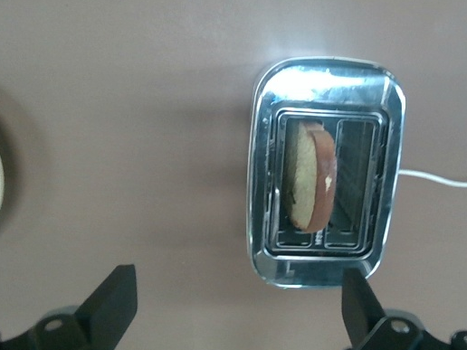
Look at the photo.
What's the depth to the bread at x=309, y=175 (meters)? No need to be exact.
approximately 0.33 meters
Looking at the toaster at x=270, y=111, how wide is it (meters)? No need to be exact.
approximately 0.16 meters
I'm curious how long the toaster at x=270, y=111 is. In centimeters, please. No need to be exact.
approximately 25 centimeters
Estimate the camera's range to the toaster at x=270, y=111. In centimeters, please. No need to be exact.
approximately 34 centimeters
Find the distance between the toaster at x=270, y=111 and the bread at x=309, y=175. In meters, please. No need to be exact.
approximately 0.07 meters
